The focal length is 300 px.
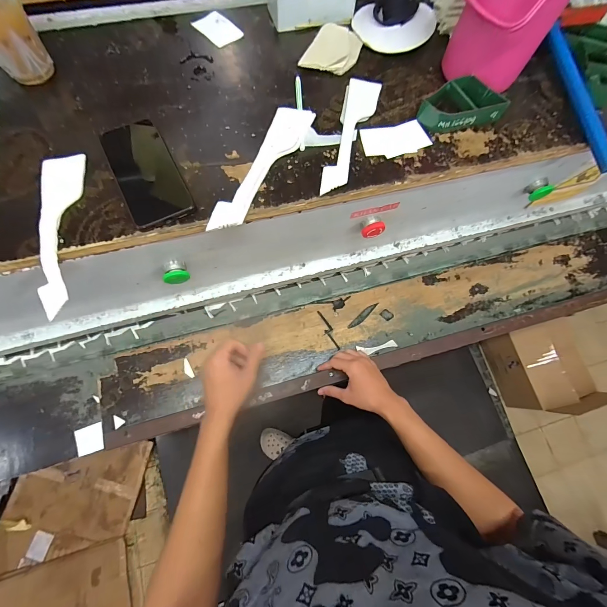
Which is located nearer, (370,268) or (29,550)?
(370,268)

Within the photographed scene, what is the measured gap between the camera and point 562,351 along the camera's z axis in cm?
144.1

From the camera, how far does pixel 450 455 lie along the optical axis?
464mm

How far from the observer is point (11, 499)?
4.754 ft

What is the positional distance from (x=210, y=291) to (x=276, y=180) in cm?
26.4

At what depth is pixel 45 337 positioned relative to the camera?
54.3cm

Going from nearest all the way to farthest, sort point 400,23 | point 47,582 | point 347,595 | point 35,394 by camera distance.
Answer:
point 347,595 → point 400,23 → point 35,394 → point 47,582

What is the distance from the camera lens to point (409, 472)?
46.0 cm

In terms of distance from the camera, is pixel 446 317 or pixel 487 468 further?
pixel 487 468

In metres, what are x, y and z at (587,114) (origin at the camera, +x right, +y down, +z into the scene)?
(0.425, -0.283, 0.454)

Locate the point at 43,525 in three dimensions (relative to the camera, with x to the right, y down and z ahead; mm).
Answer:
(-1215, 1036, 1418)

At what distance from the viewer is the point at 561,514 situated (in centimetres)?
154.9

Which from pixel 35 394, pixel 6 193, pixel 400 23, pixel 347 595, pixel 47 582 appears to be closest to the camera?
pixel 347 595

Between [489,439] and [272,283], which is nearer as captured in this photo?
[272,283]

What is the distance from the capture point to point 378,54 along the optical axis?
503 mm

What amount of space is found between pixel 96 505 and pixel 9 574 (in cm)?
46.5

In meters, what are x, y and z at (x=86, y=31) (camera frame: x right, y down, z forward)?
(-0.344, -0.430, 0.480)

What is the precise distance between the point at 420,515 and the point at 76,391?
64.1 centimetres

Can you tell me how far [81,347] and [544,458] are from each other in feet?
6.920

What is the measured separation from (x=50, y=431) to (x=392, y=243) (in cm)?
77.5

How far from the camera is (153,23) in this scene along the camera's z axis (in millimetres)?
499

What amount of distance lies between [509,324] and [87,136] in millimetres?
804

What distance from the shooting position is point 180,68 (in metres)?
0.468
